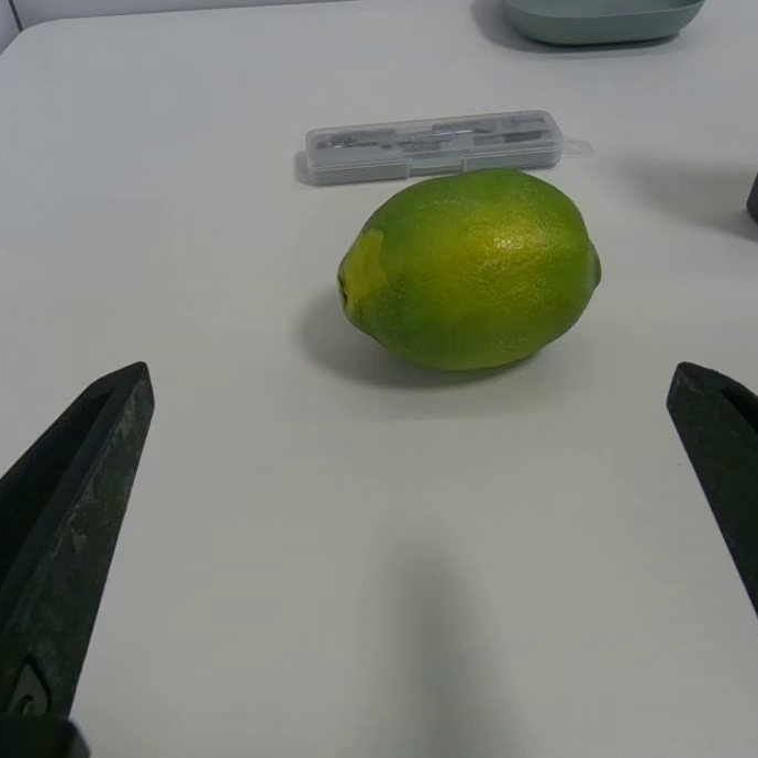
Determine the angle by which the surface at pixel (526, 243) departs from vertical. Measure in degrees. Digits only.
47
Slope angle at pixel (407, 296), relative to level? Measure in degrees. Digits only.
71
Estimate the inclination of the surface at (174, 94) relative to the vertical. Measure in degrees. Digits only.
90
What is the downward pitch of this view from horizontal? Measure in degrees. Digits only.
44
